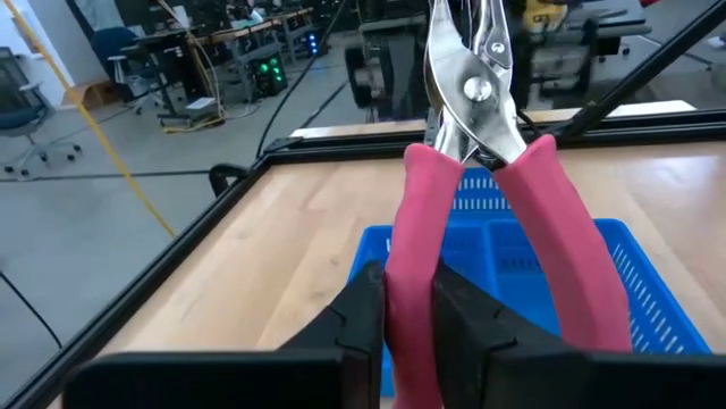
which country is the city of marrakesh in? morocco
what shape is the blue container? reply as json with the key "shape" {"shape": "rectangular"}
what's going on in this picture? a black gripper holds a pair of pink-handled pliers over a blue plastic basket on a wooden table, with a workspace of desks and chairs behind it.
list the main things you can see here pliers, blue basket, wooden table, black gripper, office chairs, desks, cables
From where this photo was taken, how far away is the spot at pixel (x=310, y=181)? 23.4 inches
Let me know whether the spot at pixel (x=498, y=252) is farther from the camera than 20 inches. no
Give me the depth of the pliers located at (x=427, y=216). 3.7 inches
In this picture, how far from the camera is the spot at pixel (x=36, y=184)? 130.9 inches
